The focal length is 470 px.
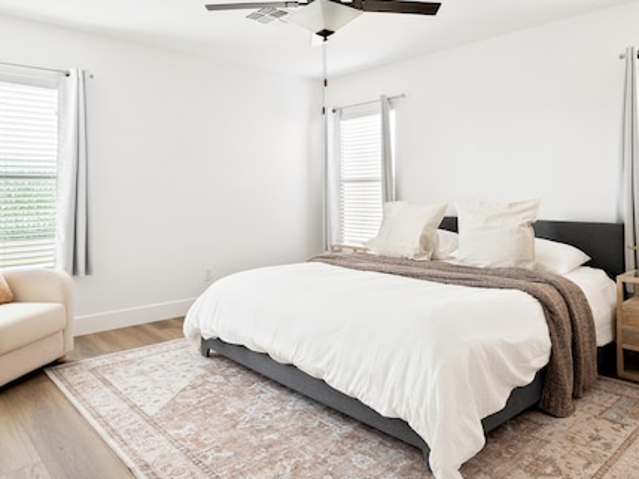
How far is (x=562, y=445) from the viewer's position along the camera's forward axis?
228 centimetres

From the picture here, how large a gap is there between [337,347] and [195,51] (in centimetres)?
351

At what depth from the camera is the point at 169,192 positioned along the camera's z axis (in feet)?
15.2

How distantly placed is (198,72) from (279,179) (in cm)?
147

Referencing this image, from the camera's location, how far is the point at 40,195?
3.93m

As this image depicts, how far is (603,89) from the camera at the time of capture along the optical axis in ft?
11.8

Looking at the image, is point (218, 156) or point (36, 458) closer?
point (36, 458)

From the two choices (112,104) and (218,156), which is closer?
(112,104)

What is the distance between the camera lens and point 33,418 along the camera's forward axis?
2566 mm

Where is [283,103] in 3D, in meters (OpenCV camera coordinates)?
(-0.42, -1.60, 5.54)

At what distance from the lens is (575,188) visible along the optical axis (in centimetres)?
382

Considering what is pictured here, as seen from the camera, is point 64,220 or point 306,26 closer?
point 306,26

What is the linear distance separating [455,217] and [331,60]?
2086 mm

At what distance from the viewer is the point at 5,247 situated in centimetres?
376

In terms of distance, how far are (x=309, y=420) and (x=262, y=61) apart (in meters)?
3.76

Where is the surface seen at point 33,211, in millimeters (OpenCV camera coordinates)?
(-2369, -230, 3895)

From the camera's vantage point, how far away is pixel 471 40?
4.32 meters

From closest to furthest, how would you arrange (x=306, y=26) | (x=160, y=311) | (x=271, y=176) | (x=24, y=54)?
(x=306, y=26) < (x=24, y=54) < (x=160, y=311) < (x=271, y=176)

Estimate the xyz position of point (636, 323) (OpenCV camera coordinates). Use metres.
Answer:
(2.01, 0.53, 3.02)

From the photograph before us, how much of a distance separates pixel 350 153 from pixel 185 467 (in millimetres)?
4118

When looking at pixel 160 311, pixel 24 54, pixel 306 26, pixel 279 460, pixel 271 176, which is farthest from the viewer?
pixel 271 176

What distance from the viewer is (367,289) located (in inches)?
107

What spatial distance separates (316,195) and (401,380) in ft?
13.4
